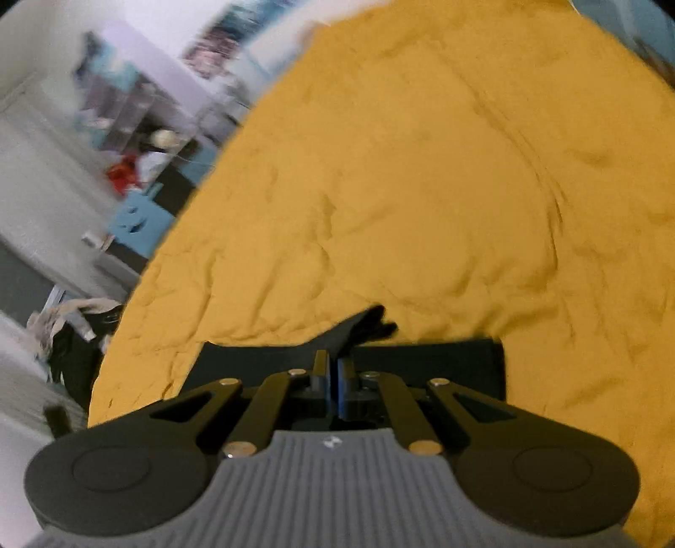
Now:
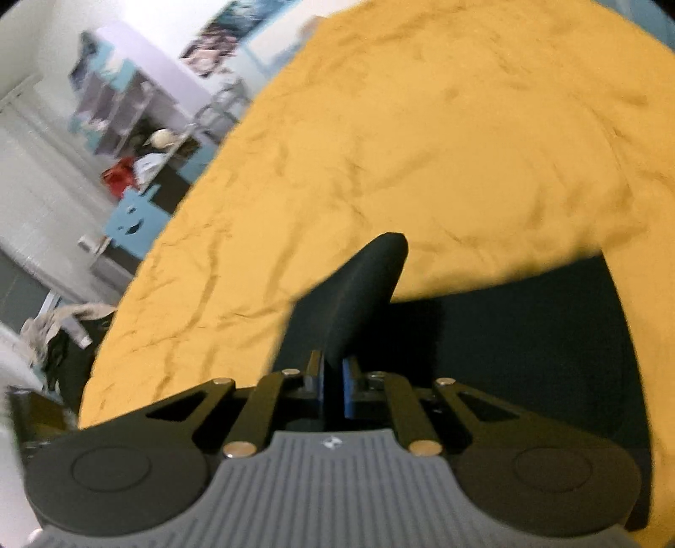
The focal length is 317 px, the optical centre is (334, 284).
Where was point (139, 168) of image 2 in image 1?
[143, 166]
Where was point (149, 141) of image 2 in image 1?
[152, 140]
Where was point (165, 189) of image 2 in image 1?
[167, 189]
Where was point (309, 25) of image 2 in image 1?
[308, 32]
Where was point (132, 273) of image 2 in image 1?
[135, 271]
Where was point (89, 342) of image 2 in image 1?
[93, 335]
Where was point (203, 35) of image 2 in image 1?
[206, 38]
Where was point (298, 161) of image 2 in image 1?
[285, 189]
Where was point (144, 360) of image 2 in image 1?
[148, 365]
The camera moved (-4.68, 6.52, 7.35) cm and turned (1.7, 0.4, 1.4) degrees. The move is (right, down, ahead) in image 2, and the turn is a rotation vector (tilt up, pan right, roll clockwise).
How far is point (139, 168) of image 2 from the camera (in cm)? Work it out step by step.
Match in image 1: (143, 166)
Lens distortion: too large to triangulate
Depth ≈ 196.9 cm
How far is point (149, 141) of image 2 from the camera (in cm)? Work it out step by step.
Match in image 1: (152, 140)
Lens distortion: too large to triangulate
Depth ≈ 207.5 cm
